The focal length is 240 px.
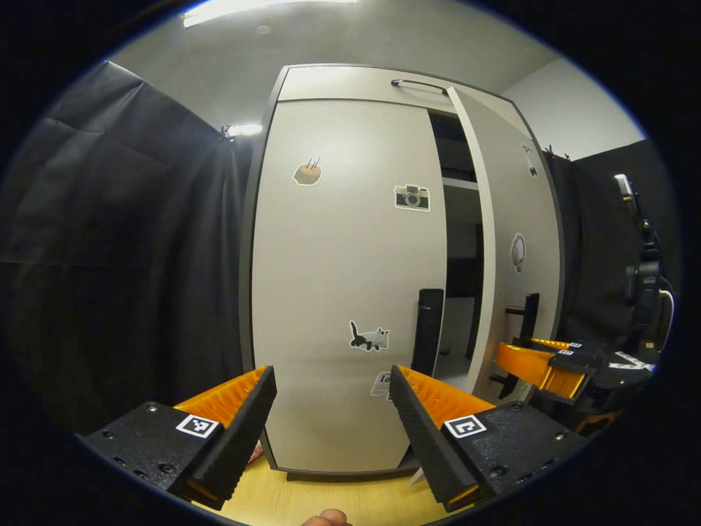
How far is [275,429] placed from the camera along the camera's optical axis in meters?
0.27

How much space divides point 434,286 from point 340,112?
0.32 m

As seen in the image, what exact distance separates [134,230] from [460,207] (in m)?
0.82

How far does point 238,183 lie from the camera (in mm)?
902

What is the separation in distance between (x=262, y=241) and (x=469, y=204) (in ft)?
1.21

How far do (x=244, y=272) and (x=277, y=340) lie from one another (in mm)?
106

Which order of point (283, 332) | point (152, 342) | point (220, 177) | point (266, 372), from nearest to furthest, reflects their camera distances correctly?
point (266, 372)
point (283, 332)
point (152, 342)
point (220, 177)

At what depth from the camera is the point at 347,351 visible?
0.912 feet

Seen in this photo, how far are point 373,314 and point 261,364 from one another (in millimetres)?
169

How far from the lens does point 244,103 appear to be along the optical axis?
3.112 feet

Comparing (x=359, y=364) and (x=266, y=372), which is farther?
(x=359, y=364)

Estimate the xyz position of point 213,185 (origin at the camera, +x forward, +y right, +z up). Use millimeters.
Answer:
(819, -575, 377)

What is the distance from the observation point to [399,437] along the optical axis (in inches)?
10.98

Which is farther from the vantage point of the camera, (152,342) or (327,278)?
(152,342)

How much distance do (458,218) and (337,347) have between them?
0.44 m

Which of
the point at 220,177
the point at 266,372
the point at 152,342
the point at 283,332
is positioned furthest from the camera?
the point at 220,177

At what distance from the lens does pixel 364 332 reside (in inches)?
11.02

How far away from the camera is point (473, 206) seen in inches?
15.83

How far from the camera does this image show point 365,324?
280 millimetres

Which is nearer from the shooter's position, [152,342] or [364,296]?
[364,296]

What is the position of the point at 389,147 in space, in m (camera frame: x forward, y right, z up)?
(0.294, 0.058, 0.186)

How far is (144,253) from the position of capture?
486mm

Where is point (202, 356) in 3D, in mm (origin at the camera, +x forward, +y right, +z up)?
(710, -571, -415)
